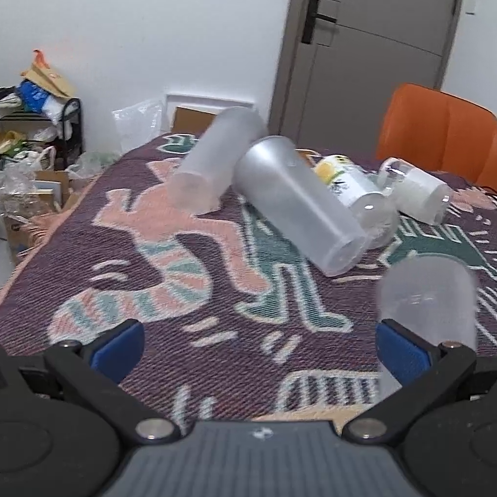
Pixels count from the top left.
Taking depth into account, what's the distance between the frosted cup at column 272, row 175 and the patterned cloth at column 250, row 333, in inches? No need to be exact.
7 in

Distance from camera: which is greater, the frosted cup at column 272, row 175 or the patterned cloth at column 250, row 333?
The frosted cup

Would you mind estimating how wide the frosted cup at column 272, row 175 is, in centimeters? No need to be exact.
6 cm

